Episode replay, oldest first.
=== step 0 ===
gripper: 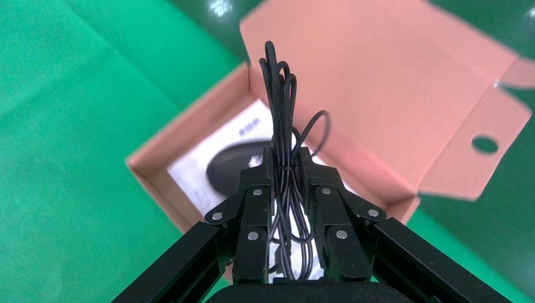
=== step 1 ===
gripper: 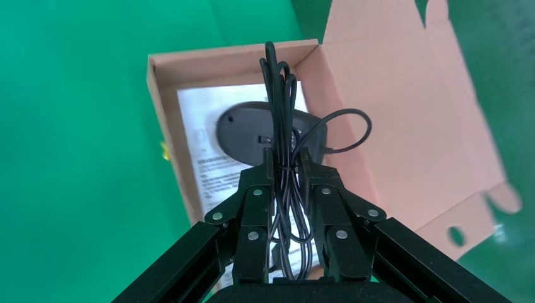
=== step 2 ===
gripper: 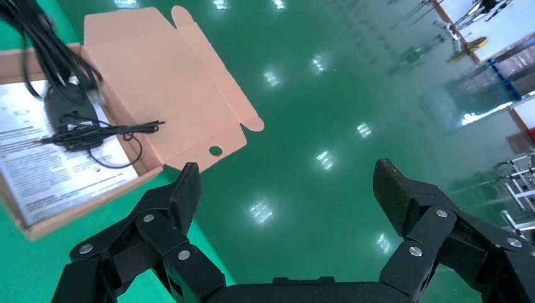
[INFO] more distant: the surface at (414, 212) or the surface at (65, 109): the surface at (65, 109)
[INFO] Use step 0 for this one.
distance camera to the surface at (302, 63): 32.0 cm
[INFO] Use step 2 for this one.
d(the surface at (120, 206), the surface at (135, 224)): 35.6 cm
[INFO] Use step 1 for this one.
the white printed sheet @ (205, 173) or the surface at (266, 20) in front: the white printed sheet @ (205, 173)
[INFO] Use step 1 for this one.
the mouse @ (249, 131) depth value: 26.1 cm
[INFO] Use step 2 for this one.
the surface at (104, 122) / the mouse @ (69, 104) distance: 5.2 cm
